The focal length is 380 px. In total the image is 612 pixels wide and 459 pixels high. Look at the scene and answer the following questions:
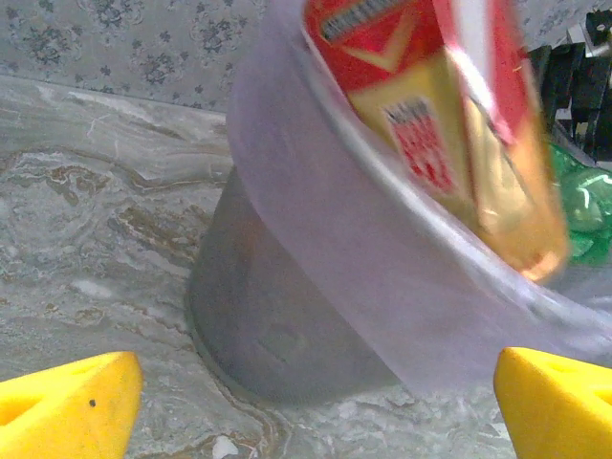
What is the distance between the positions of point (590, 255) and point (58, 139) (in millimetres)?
482

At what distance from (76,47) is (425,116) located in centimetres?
45.7

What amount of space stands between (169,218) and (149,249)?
4.5cm

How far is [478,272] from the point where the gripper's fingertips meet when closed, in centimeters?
7.5

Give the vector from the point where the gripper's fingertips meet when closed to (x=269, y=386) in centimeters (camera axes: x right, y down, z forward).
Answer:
(-3.7, 10.1, 23.2)

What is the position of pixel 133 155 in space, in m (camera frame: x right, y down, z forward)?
(-0.203, -0.086, 0.428)

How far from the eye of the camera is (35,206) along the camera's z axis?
34.6cm

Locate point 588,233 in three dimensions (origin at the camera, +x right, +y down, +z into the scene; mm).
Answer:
(168, 2, 224)

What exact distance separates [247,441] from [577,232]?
0.301m

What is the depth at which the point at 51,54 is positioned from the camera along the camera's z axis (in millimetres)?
421

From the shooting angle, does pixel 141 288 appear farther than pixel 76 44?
No

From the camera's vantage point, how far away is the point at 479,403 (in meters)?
0.478

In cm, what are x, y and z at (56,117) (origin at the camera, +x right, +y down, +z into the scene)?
(-27.8, -12.4, 40.7)

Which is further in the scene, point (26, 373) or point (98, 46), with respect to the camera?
point (98, 46)

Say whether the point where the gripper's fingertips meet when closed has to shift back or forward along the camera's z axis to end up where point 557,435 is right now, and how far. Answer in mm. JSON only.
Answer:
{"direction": "back", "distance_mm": 23}

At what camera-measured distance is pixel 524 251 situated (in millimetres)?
153

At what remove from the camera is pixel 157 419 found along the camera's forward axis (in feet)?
0.990

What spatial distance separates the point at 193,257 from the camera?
15.58 inches

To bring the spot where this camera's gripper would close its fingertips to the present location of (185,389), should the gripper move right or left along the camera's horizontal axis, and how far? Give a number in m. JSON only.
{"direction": "left", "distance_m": 0.110}

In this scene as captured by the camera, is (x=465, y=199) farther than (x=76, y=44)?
No

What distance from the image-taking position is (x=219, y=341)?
0.330 metres

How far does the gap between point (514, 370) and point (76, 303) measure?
342 mm

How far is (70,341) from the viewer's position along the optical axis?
0.302 m

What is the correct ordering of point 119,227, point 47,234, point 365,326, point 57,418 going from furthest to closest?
1. point 119,227
2. point 47,234
3. point 365,326
4. point 57,418

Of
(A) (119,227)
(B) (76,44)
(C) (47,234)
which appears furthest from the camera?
(B) (76,44)

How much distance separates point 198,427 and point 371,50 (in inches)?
12.41

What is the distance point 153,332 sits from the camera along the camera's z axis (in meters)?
0.337
